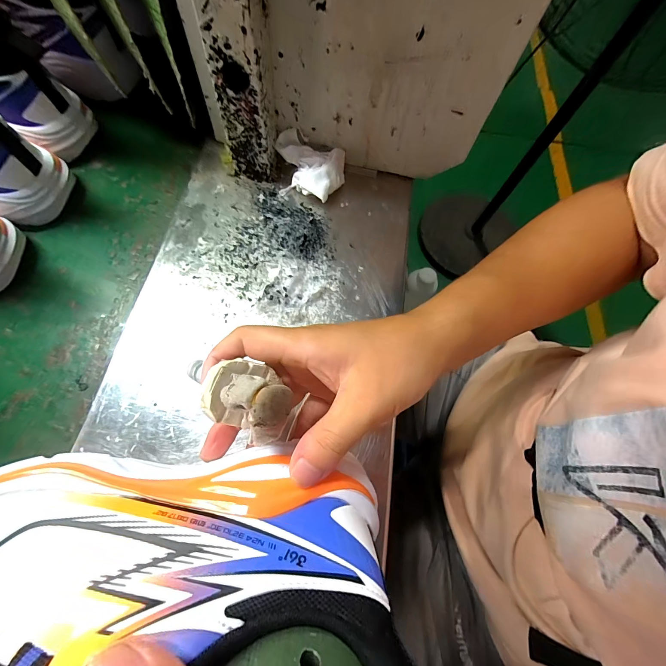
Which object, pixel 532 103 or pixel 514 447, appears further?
pixel 532 103

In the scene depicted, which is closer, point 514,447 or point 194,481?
point 194,481

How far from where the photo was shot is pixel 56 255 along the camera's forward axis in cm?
30.8

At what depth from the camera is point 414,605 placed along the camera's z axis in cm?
35.1

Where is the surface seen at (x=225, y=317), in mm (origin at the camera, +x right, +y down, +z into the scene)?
(-95, -14, 271)

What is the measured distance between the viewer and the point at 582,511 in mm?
195

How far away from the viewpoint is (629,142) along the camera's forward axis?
1304 mm

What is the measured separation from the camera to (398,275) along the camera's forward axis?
0.303 m

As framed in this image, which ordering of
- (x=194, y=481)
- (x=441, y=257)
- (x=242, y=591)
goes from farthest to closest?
(x=441, y=257) → (x=194, y=481) → (x=242, y=591)

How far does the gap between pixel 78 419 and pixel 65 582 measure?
0.556 ft

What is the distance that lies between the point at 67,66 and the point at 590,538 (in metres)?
0.644

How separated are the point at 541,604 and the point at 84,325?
1.540 ft

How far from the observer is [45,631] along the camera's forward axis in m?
0.113

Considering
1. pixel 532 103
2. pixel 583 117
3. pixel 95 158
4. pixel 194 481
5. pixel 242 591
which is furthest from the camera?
pixel 532 103

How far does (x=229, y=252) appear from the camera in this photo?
11.52 inches

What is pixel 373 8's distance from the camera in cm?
22.1

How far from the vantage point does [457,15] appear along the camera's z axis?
21.9cm

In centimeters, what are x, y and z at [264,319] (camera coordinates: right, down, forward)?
(-6.1, -1.2, 27.3)

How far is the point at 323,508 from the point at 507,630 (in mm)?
284

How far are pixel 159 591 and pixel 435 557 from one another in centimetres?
34.0

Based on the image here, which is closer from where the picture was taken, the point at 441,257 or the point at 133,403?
the point at 133,403

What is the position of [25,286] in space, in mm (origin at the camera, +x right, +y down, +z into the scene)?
(-296, -45, 296)

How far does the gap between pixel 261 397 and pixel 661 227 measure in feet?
0.937
